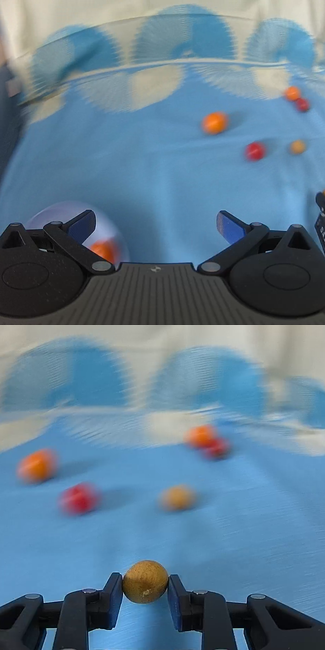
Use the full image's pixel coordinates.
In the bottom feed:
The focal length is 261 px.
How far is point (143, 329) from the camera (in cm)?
41.4
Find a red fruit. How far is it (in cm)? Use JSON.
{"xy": [79, 498], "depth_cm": 24.5}
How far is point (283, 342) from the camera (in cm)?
43.0
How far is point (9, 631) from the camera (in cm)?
6.4
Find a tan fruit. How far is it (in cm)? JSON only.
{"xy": [178, 497], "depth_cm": 25.9}
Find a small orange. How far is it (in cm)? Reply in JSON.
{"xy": [199, 435], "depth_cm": 36.4}
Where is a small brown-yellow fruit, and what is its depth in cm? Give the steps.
Position in the image: (145, 581)
Opposite edges: (128, 599), (162, 565)
Size in pixels = sqrt((162 - 128)^2 + (599 - 565)^2) = 48 px
Real size: about 2.5 cm
Distance = focal length * real size / size in pixels = 261 * 2.5 / 48 = 13.6 cm
